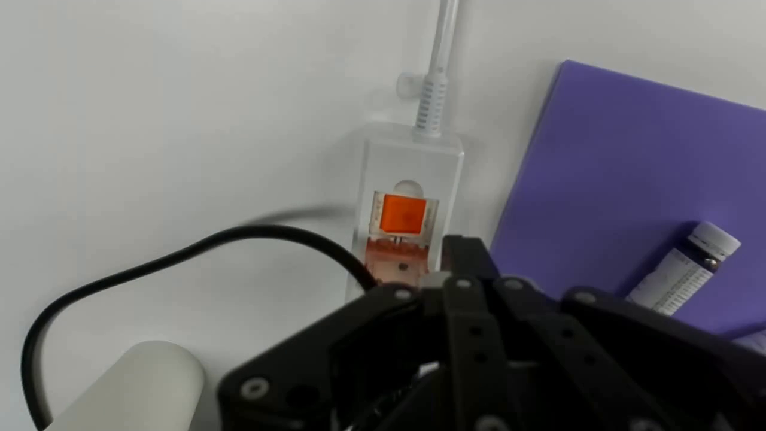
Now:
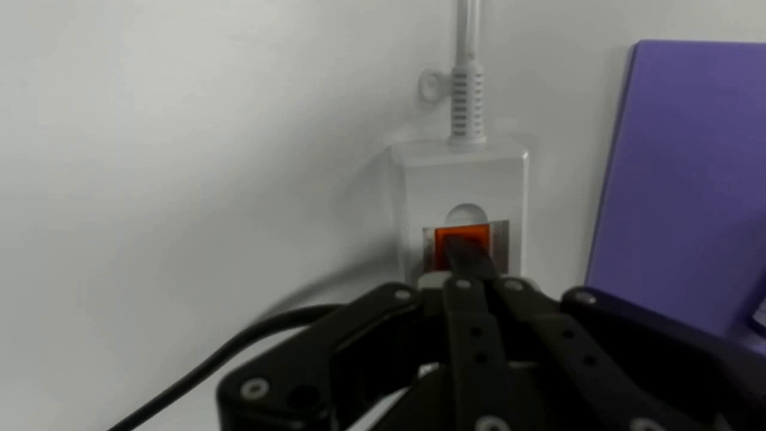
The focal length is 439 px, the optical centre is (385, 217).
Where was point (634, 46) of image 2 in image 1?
[561, 65]
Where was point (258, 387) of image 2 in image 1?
on the gripper
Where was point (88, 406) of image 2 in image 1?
[80, 254]
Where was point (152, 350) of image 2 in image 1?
[138, 221]
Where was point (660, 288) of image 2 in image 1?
[550, 265]
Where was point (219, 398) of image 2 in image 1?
on the gripper
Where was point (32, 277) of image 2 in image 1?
[54, 140]
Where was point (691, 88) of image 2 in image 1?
[603, 109]
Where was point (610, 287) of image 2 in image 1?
[510, 255]
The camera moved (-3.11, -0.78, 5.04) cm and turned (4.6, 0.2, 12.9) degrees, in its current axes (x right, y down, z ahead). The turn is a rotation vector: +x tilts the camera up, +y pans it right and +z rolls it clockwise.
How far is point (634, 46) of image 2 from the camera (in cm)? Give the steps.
In image 1: (561, 65)
Lens distortion: small
With the camera's turn undone = (561, 65) rotated by (-4.6, -0.2, -12.9) degrees = (521, 69)
Shift in x = 521 - 634 = -113 px
Pixels from centre = 521 - 385 = 136 px
Depth = (focal length × move right - pixels from centre × move ahead) / shift = (439 × (-3.11) - 136 × 5.04) / (-113) = (-1365.29 - 685.44) / (-113) = -2050.73 / (-113) = 18.1 cm
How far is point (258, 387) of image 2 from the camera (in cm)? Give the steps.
In image 1: it moves with the camera, so can't triangulate
Estimated depth ≈ 8.6 cm
